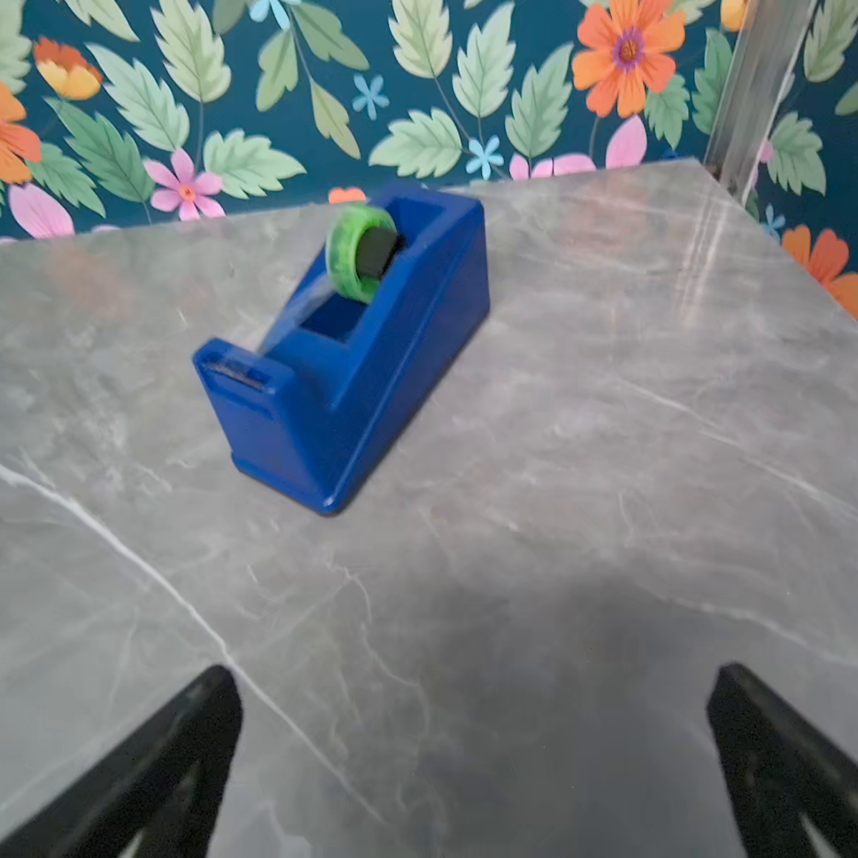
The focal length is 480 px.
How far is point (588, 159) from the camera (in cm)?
40.5
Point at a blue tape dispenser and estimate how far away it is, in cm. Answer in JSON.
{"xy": [348, 356], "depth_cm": 20.0}
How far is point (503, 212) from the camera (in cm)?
37.7
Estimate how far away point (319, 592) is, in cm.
19.0
